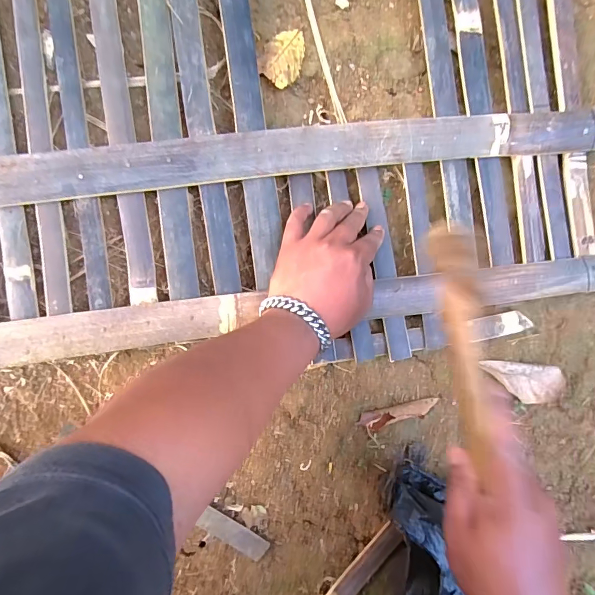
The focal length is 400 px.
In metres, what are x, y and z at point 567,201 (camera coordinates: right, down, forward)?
(0.316, -0.112, 0.467)

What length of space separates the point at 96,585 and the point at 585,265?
0.530 meters

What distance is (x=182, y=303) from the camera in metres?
0.398

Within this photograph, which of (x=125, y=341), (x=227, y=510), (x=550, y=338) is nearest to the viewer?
(x=125, y=341)

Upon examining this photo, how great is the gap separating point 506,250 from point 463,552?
1.027ft

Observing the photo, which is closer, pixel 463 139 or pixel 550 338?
pixel 463 139

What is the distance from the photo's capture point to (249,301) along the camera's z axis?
40.4cm

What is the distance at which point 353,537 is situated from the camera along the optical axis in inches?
17.44

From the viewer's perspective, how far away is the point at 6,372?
15.48 inches

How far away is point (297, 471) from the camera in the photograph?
17.31 inches

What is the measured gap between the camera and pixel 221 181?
40.7 cm

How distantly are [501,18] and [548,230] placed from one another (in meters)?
0.243

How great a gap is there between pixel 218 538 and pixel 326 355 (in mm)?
227

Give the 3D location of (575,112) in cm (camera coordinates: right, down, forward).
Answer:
(31.7, -21.1, 45.6)

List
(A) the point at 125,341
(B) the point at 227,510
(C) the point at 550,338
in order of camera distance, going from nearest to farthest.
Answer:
(A) the point at 125,341
(B) the point at 227,510
(C) the point at 550,338

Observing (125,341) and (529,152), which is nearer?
(125,341)

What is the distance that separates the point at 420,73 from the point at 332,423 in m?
0.411

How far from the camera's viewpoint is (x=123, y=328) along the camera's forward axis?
0.387 meters

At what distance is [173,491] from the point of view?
18.3 centimetres

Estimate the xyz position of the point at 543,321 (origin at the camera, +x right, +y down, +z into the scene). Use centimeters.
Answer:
(29.3, 2.9, 47.6)

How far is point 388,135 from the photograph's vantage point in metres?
0.420

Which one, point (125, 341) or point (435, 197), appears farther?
point (435, 197)

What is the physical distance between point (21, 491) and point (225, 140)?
0.342m
